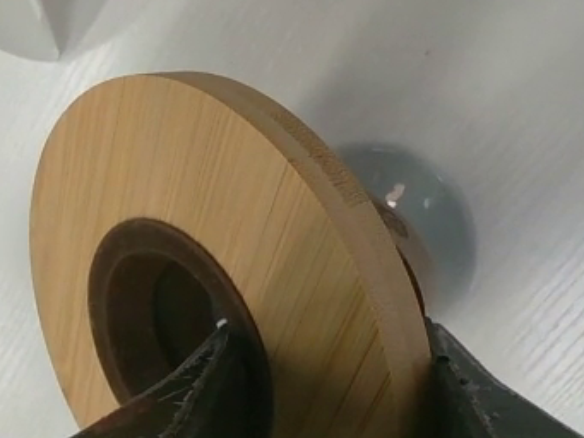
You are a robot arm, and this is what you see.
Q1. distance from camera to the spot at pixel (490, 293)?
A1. The spot at pixel (490, 293) is at a depth of 27.6 cm.

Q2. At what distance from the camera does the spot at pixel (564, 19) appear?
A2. Along the camera's viewing axis, the spot at pixel (564, 19) is 25.0 cm out.

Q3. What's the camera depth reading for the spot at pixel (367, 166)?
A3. The spot at pixel (367, 166) sits 28.3 cm from the camera.

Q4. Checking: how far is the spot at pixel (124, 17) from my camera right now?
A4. From the look of it, the spot at pixel (124, 17) is 30.6 cm from the camera.

